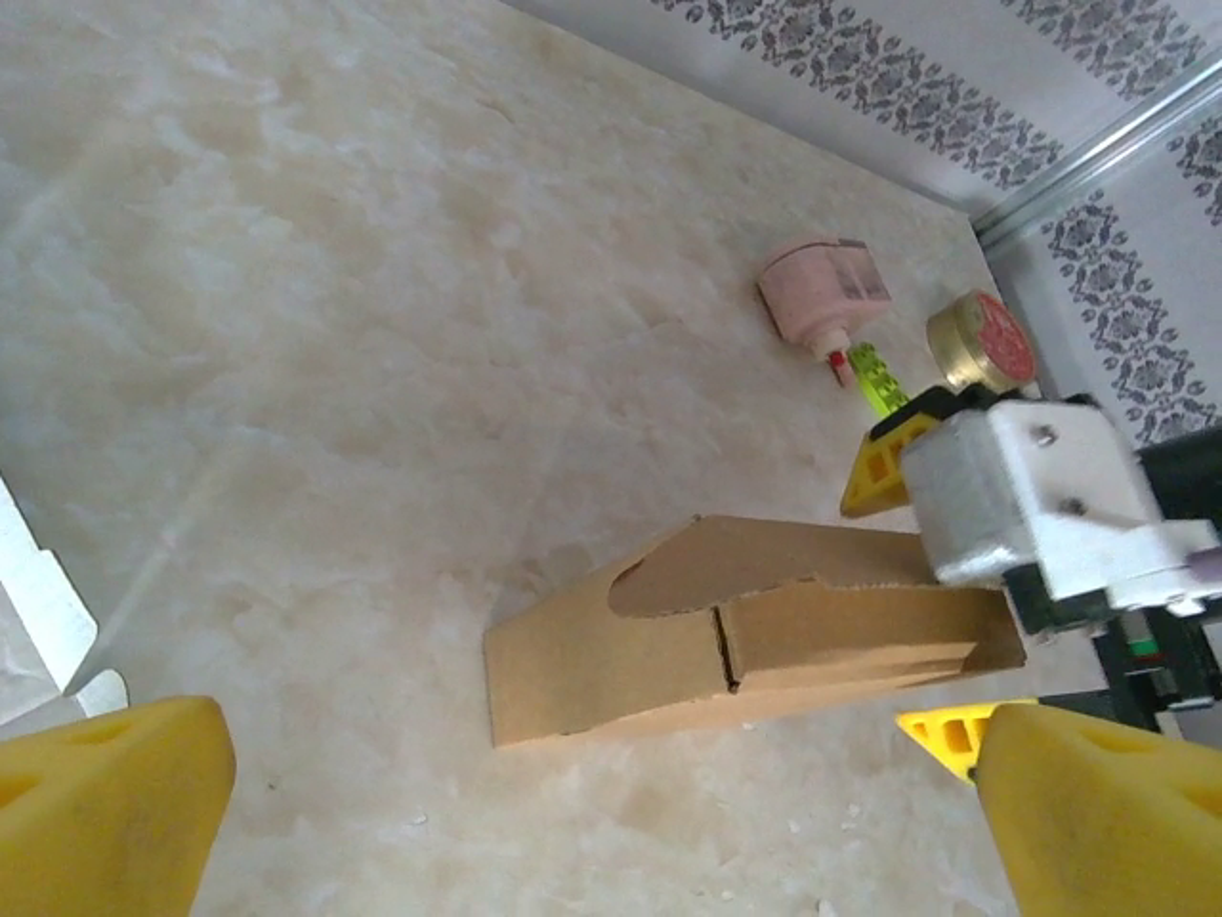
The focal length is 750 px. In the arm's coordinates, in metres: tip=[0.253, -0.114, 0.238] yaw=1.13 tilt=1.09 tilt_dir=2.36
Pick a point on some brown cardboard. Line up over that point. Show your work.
Brown cardboard: at (739, 619)
Where the gripper would land: (250, 837)
Offset right in the image ≈ 0.088 m
Offset up in the image ≈ 0.052 m
Image right, in the arm's axes = (cos(yaw), sin(yaw)) = (cos(1.13), sin(1.13)) = (0.427, 0.904)
Image up, in the arm's axes = (-sin(yaw), cos(yaw)) = (-0.904, 0.427)
Move = offset right * image right + offset up * image up = 0.088 * (0.427, 0.904) + 0.052 * (-0.904, 0.427) = (-0.009, 0.102) m
New position = tip + move = (0.253, -0.114) + (-0.009, 0.102) = (0.244, -0.012) m
Distance to move = sqrt((-0.009)^2 + 0.102^2) = 0.102 m
Lined up to begin with (within 0.02 m)? 0.102 >= 0.02, so no
